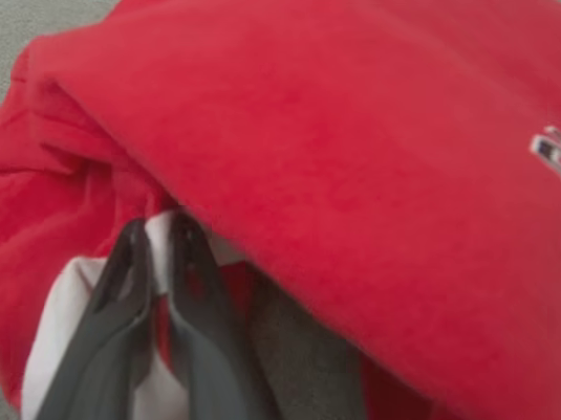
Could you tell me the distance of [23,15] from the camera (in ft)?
0.84

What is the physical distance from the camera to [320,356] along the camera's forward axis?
0.13m

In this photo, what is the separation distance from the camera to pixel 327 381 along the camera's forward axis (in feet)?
0.41

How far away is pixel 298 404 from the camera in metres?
0.12

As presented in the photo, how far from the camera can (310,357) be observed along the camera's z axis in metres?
0.13
